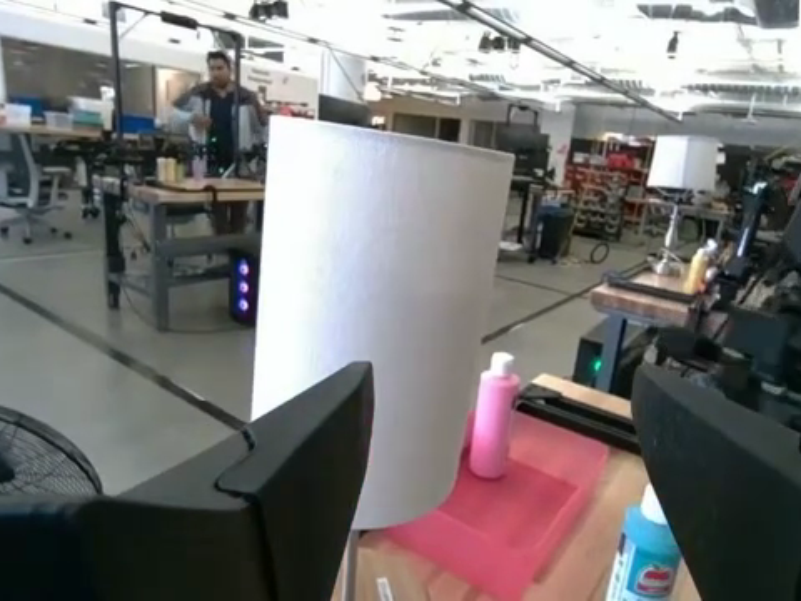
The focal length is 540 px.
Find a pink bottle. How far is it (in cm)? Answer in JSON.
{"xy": [499, 383], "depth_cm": 67.8}
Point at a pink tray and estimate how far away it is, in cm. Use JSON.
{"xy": [499, 518], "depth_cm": 63.8}
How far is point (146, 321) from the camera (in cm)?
358.0
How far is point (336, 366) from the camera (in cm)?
31.7
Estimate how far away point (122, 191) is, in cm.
352.8
